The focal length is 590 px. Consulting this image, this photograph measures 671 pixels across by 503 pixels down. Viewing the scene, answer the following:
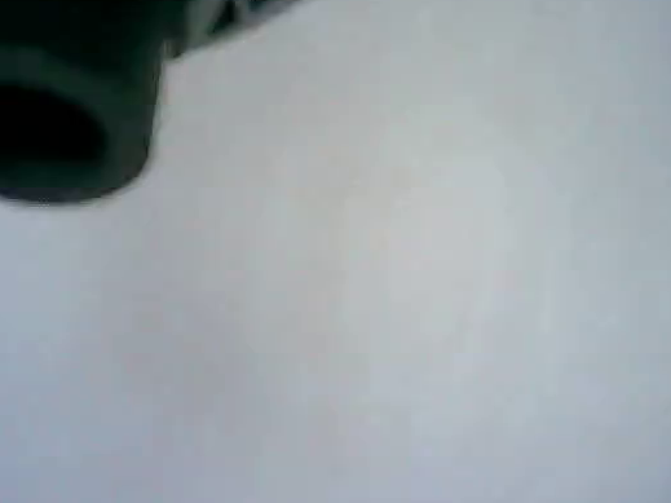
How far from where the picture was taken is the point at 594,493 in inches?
8.07

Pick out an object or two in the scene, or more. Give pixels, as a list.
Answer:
- sleeve [35, 126]

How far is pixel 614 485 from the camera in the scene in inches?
8.01

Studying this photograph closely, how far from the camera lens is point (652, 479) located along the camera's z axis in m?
0.201

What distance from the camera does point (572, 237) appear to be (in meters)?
0.223
